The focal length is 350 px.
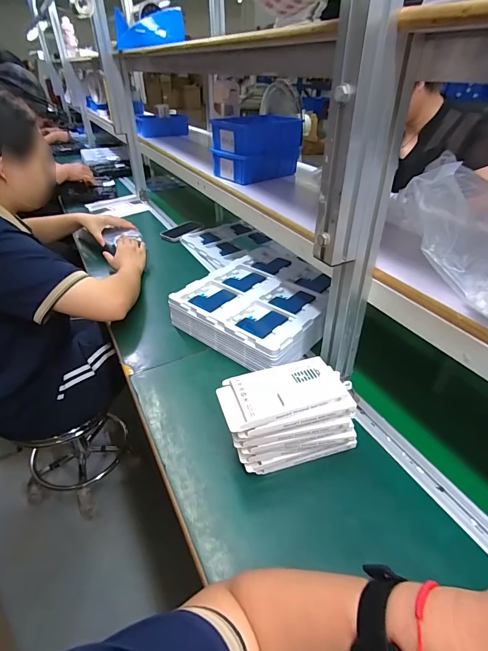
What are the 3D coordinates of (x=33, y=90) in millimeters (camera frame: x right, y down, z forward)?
(-768, -856, 1279)

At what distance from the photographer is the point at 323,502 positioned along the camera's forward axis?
0.47 m

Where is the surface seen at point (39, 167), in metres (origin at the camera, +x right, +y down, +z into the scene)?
(-0.428, -0.331, 0.734)

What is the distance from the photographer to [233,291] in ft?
2.47

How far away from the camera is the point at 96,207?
1.37 meters

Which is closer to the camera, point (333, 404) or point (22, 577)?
point (333, 404)

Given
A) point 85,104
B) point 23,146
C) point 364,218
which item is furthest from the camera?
point 85,104

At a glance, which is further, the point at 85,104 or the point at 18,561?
the point at 85,104

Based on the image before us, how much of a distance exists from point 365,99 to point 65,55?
7.416ft

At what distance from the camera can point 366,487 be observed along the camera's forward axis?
47.2cm

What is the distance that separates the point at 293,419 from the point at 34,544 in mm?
1164

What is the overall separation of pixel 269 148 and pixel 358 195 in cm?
47.5

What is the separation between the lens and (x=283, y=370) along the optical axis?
47.2cm

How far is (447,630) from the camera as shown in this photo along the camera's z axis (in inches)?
7.74

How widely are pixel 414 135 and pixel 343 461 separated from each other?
3.382ft

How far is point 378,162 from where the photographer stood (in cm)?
39.4

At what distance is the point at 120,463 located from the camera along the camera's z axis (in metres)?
1.18

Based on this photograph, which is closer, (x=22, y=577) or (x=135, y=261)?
(x=135, y=261)

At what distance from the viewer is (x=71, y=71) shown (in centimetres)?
197.4

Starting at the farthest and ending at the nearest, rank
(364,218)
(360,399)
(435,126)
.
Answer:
1. (435,126)
2. (360,399)
3. (364,218)

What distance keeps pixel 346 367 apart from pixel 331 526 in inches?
9.24

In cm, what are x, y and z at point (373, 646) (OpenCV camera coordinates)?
(8.1, 20.0, 21.8)

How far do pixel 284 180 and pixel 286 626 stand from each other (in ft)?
2.80
